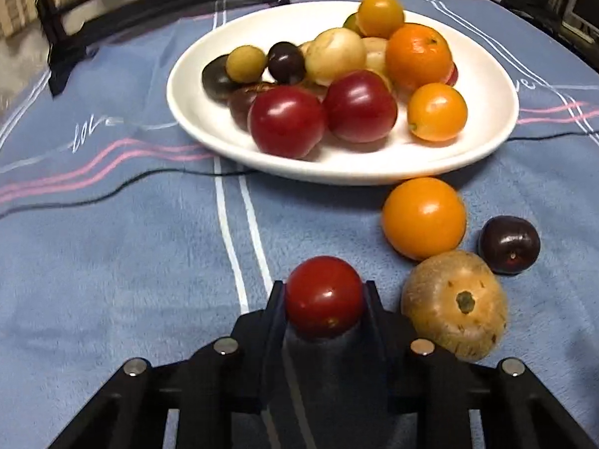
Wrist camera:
[request] Could you tell me whether the round red fruit located at [323, 300] would fit into a gap 6 centimetres wide?
[reply] Yes.
[request] Which is farther out, the round red fruit located at [323, 300] or the white plate located at [484, 84]?
[reply] The more distant is the white plate.
[request] How long would a straight line from the orange fruit located at [423, 217] to the round red fruit located at [323, 300] be (centimeters)?
[reply] Roughly 5.1 centimetres in a straight line.
